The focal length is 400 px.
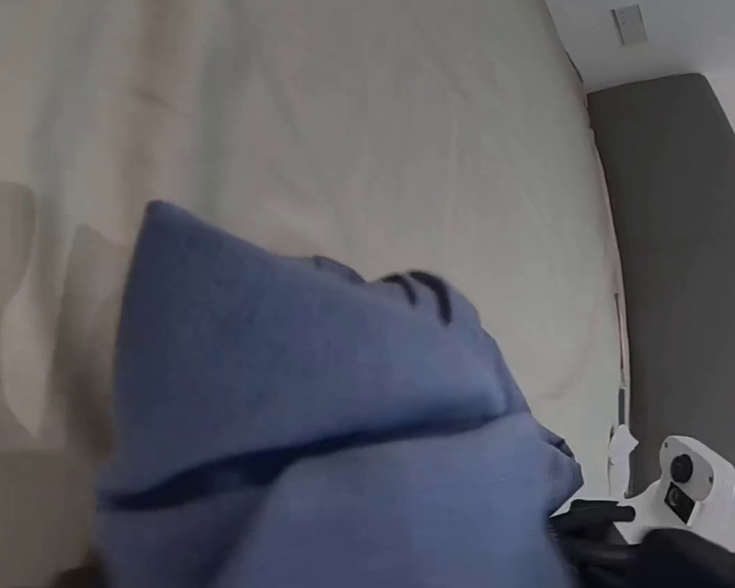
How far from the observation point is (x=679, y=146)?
977 mm

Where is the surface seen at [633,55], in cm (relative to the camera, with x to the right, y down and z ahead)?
(90.1, -93.0, 108.2)

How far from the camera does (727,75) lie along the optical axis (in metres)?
0.952

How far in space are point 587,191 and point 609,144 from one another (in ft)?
2.271

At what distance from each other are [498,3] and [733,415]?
1.040m

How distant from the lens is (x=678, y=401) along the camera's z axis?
782 mm

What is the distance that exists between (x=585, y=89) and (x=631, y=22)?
14.02 inches

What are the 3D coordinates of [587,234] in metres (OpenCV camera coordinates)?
(0.345, -0.105, 0.570)

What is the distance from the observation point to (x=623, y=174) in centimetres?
108.6

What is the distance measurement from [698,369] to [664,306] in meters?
0.202

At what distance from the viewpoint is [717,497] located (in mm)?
114

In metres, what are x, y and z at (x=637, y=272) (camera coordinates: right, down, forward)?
(0.763, -0.084, 0.968)

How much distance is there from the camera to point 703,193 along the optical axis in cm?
89.0

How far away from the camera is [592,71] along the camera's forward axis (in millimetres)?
1216

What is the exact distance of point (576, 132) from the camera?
2.411 feet

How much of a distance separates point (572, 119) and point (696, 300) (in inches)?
23.68

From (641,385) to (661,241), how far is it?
43.8 cm

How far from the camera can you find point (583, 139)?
2.752ft
